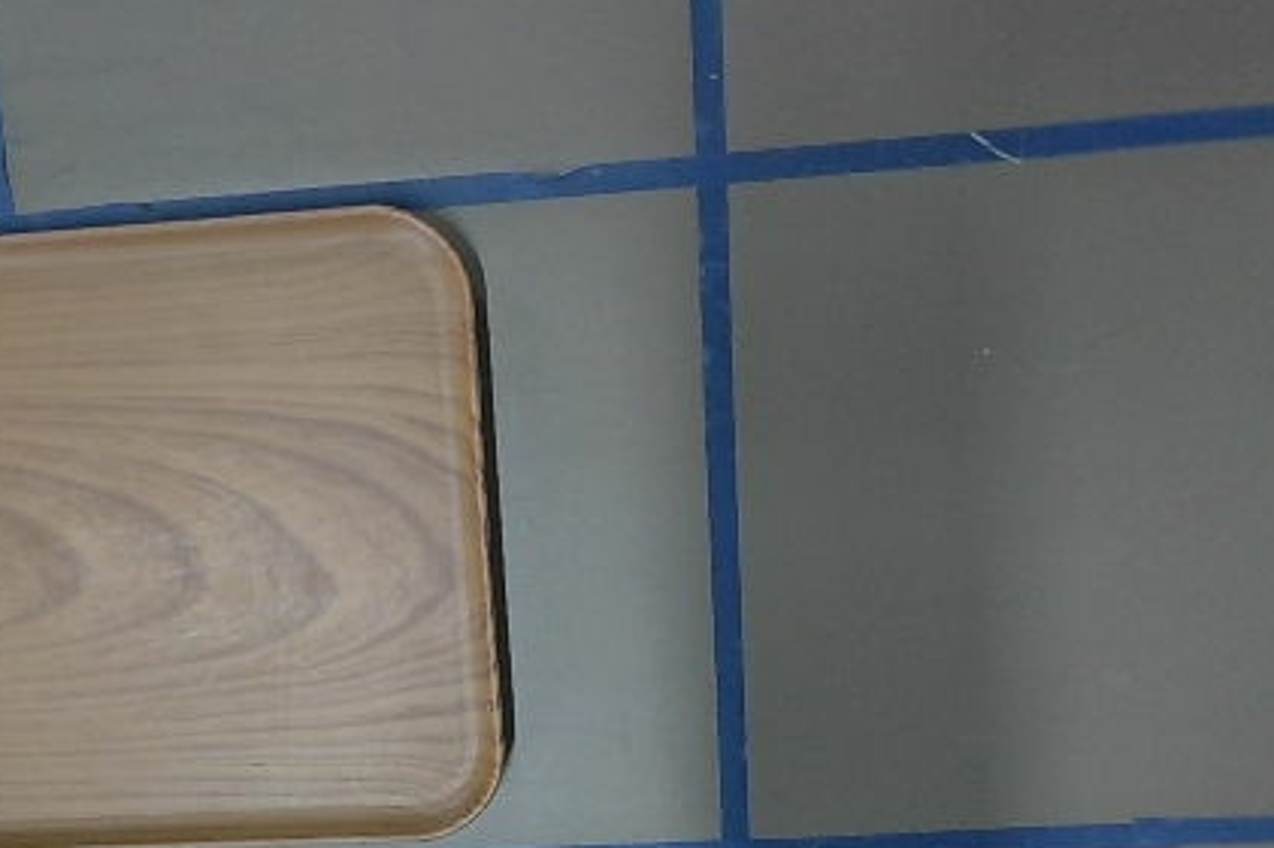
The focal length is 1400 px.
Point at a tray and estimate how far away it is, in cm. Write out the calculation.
Location: (59, 537)
Edge pixels: (35, 238), (77, 842)
Size in pixels = sqrt((77 - 35)^2 + (842 - 238)^2) = 605 px
Physical size ≈ 22.3 cm
Depth = focal length * physical size / size in pixels = 1400 * 22.3 / 605 = 51.6 cm
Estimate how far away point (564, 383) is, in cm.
48.4
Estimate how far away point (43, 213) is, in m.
0.487
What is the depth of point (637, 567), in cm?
49.5
